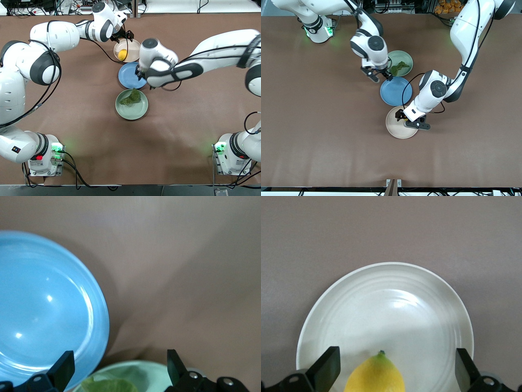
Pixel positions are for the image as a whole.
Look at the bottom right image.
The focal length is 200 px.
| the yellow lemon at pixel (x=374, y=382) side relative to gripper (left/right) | Left. |
